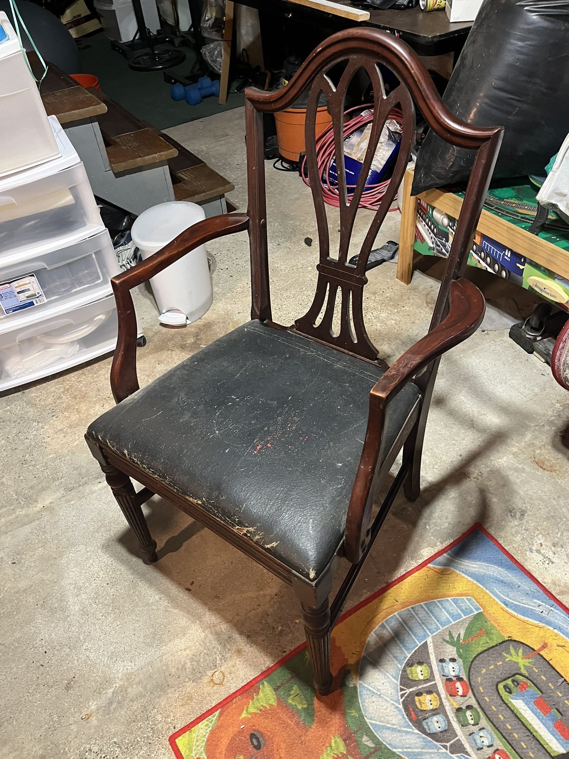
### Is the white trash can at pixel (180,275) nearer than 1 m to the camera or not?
No.

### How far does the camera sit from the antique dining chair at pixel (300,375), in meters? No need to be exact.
That's 1.34 m.

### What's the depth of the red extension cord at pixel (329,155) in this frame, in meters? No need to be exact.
Around 2.27 m.

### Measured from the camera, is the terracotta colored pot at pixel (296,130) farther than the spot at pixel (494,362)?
Yes.

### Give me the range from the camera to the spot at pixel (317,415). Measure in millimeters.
Estimated at 1284 mm.

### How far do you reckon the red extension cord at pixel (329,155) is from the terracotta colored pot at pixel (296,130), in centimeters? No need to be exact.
approx 15 cm

